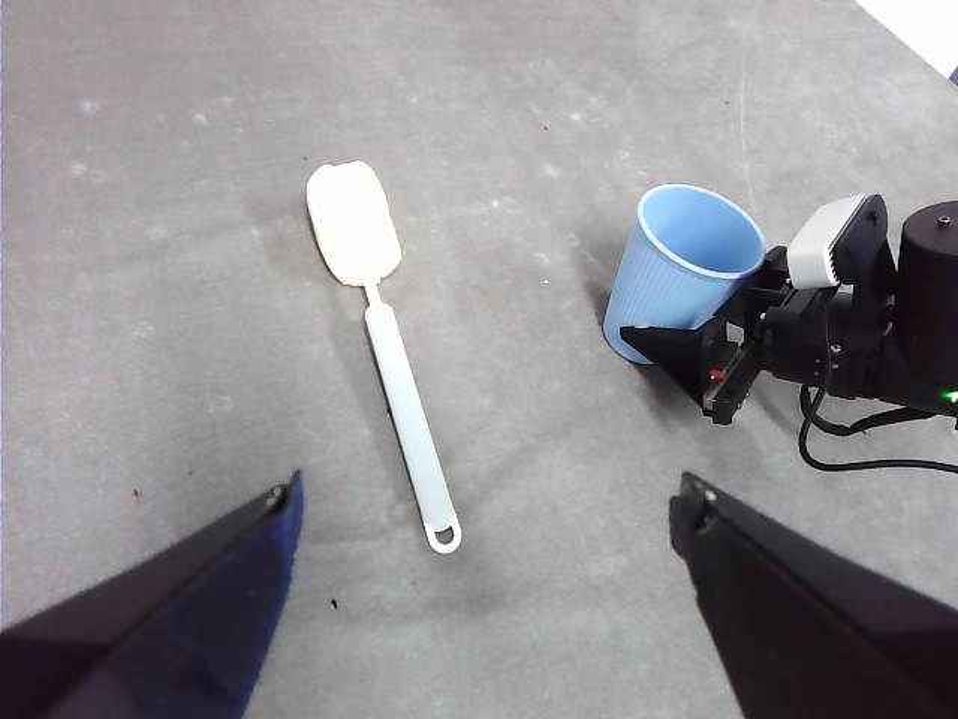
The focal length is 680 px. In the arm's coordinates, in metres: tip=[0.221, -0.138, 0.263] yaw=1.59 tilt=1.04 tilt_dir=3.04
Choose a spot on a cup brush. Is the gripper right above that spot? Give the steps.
Cup brush: pixel (386, 345)
Spot straight below the gripper: below the picture
Error right in the picture ~ -0.022 m
Error up in the picture ~ 0.216 m
Picture right, in the arm's axes = (cos(yaw), sin(yaw)) = (cos(1.59), sin(1.59)) = (-0.019, 1.000)
Picture up, in the arm's axes = (-sin(yaw), cos(yaw)) = (-1.000, -0.019)
Move = error right * picture right + error up * picture up = -0.022 * (-0.019, 1.000) + 0.216 * (-1.000, -0.019) = (-0.216, -0.026) m
Target = tip + move = (0.221, -0.138) + (-0.216, -0.026) = (0.005, -0.164) m
Distance to move = sqrt((-0.216)**2 + (-0.026)**2) = 0.218 m
Lined up (within 0.02 m)? 0.218 >= 0.02, so no
